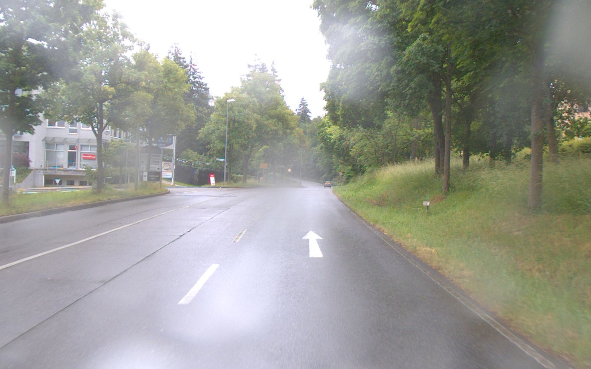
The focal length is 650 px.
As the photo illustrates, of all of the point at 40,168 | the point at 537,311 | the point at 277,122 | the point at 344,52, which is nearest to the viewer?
the point at 537,311

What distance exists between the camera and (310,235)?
15218 millimetres

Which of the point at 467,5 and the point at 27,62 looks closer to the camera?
the point at 467,5

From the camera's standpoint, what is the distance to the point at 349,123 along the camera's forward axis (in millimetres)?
33828

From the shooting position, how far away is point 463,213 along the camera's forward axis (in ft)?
62.1

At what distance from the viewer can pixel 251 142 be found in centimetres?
7655

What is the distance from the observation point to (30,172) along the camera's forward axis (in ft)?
211

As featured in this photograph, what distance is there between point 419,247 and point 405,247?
2.24 feet

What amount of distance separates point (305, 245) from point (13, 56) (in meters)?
12.8

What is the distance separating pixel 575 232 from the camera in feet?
39.1

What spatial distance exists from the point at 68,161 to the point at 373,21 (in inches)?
2107

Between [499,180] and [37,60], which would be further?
[37,60]

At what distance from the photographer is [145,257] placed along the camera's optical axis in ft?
35.7

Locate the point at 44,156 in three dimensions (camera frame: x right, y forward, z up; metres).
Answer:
(-26.77, 69.40, 2.84)

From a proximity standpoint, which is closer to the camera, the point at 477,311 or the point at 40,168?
the point at 477,311

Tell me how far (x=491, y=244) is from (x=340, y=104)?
18.6m

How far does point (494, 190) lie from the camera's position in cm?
1916

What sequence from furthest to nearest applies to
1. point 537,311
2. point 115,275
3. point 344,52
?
1. point 344,52
2. point 115,275
3. point 537,311

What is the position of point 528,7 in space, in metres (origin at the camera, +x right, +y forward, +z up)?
(4.90, 13.48, 3.54)

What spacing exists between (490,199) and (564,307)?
40.8 ft

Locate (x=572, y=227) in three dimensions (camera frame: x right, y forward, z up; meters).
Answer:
(5.30, 12.43, -0.79)

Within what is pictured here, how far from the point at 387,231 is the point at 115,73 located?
18.6 meters

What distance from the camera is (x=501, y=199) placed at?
59.5ft
